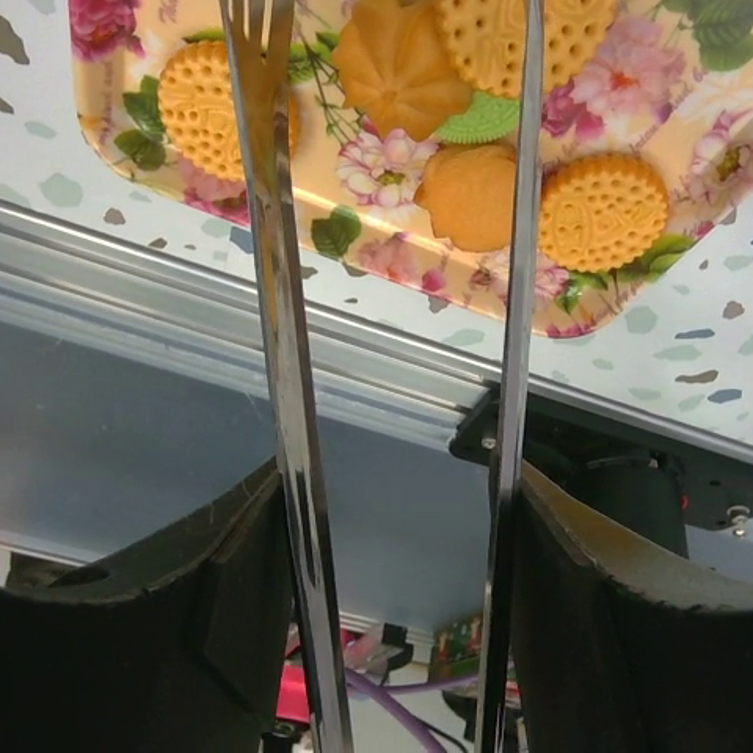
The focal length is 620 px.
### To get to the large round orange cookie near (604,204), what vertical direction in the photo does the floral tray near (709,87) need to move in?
down

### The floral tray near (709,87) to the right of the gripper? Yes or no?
Yes.

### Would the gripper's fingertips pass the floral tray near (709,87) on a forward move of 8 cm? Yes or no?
No.

